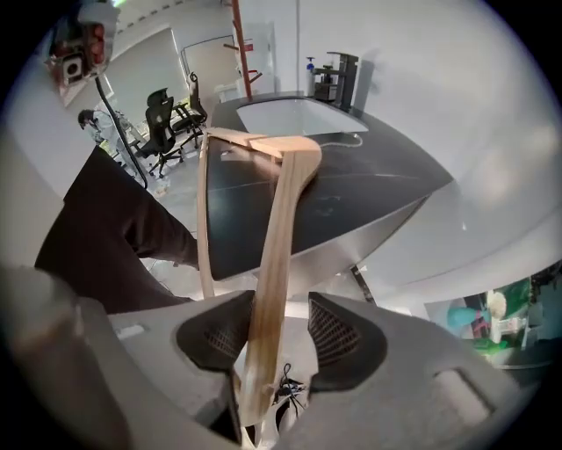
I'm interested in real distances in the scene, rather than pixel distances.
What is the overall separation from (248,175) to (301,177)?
65 mm

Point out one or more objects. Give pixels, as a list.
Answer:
- clothes hanger (279, 220)

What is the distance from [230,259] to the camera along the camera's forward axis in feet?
0.333

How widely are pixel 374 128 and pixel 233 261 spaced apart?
0.424 m

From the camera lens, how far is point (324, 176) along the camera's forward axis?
152mm

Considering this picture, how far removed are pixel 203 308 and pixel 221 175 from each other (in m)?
0.148

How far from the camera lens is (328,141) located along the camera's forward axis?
202mm

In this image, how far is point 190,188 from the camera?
1.345 m

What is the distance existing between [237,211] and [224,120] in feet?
1.227

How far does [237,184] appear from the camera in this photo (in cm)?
14.5

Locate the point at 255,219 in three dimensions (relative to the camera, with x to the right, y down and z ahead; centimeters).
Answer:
(-2.4, -0.6, 12.0)

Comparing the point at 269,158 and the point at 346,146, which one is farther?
the point at 346,146

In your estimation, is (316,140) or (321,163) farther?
(316,140)

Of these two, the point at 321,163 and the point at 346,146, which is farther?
the point at 346,146

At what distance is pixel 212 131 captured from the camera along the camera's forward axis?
22.8 centimetres

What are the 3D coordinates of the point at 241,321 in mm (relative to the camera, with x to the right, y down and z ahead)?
(-29, 70, 82)

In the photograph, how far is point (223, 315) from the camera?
0.066 meters

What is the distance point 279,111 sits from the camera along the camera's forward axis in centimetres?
45.1
